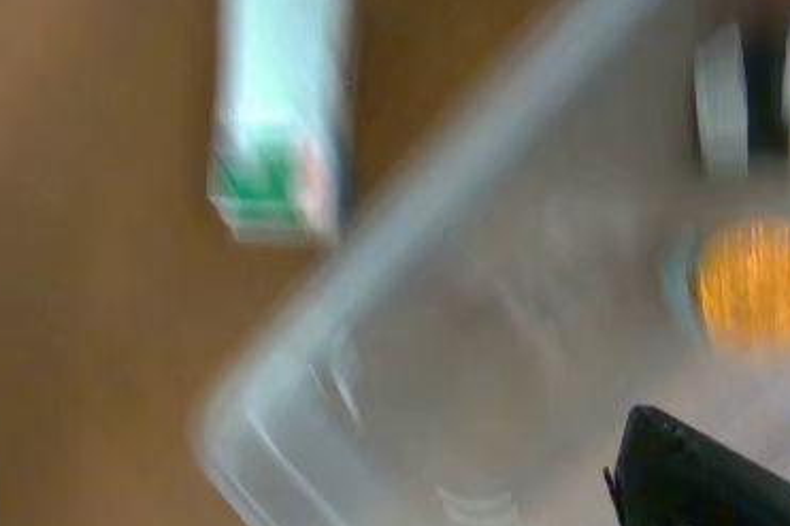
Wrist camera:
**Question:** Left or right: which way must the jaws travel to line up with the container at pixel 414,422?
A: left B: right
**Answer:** B: right

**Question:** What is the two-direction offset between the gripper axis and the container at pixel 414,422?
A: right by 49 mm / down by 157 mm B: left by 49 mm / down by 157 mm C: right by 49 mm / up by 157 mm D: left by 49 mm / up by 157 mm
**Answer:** A: right by 49 mm / down by 157 mm

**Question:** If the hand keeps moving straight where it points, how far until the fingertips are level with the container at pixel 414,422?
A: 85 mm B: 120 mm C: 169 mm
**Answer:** C: 169 mm

